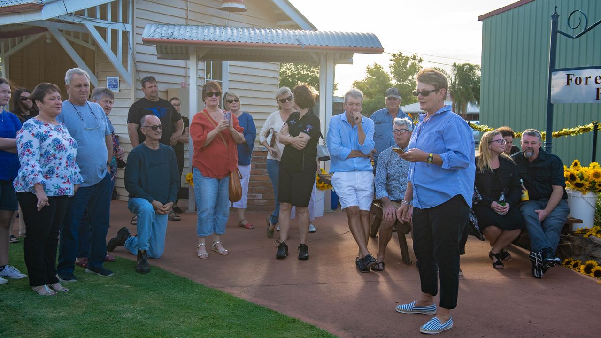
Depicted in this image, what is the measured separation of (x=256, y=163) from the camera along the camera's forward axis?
9.71 meters

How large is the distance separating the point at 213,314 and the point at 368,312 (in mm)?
1266

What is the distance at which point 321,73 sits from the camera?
32.2 feet

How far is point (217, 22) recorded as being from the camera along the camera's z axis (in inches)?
496

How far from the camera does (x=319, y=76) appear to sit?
9703 millimetres

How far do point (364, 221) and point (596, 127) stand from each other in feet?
15.3

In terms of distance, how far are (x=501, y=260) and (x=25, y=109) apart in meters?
5.65

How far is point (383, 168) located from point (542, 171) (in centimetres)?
186

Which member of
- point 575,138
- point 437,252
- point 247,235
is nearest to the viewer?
point 437,252

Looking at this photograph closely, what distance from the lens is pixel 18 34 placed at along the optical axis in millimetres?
11297

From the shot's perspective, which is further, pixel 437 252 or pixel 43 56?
pixel 43 56

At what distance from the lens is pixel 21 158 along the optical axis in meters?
4.38

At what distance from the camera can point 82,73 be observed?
196 inches

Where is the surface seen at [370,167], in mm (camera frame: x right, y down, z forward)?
(792, -19, 6035)

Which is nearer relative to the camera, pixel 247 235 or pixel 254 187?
pixel 247 235

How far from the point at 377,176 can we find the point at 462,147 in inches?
86.7

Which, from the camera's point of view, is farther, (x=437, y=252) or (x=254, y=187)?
(x=254, y=187)

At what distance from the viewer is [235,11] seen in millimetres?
12180

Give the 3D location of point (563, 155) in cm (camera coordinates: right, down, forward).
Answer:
(632, -32, 1287)

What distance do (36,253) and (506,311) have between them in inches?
157

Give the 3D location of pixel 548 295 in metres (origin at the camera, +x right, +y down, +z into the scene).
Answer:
(2.29, 1.17, 4.95)

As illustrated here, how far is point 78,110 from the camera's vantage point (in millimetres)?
5004

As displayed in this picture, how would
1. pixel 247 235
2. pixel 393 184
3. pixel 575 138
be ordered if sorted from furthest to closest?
pixel 575 138 → pixel 247 235 → pixel 393 184
